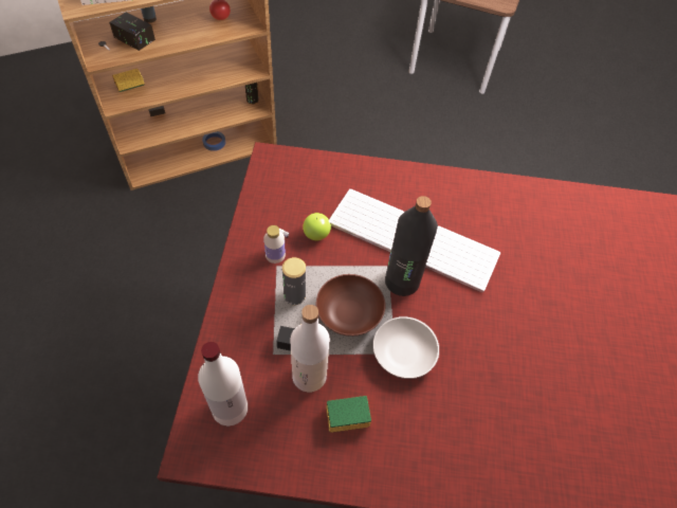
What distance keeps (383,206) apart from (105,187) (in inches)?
57.67

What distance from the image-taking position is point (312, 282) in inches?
55.04

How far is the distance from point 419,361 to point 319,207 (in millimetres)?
498

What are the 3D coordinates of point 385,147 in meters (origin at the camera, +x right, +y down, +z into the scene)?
(0.221, -0.498, 2.655)

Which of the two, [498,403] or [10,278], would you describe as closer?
[498,403]

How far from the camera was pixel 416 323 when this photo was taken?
4.328ft

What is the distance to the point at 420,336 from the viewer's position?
1.318 m

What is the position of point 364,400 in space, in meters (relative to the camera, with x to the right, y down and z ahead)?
(0.055, 0.309, 1.197)

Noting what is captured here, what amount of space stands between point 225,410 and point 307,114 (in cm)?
191.5

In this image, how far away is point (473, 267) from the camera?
4.687ft

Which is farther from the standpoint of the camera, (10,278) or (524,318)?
(10,278)

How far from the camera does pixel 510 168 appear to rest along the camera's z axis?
2.617 m

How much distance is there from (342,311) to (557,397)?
521 millimetres

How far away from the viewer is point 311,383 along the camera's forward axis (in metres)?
1.201

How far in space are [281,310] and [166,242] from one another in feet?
3.669

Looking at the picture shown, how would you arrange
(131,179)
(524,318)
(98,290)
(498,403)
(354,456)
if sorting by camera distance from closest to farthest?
(354,456) → (498,403) → (524,318) → (98,290) → (131,179)

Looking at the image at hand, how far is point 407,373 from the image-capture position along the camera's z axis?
1.264m

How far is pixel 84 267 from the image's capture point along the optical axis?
7.276 feet

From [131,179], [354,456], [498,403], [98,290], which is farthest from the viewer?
[131,179]

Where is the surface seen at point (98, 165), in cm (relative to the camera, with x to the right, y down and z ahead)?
(-106.2, -39.1, 251.1)

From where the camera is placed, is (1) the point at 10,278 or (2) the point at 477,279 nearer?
(2) the point at 477,279

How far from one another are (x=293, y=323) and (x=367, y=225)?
1.093ft

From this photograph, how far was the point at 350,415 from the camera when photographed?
1178 millimetres
